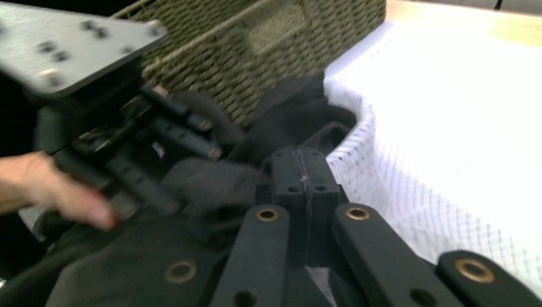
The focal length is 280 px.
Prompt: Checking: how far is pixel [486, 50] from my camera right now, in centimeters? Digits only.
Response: 30.9

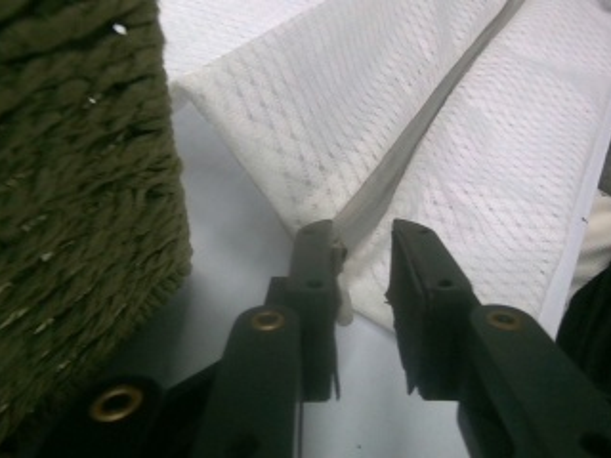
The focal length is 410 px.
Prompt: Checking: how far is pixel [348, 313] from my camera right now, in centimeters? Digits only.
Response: 14.0

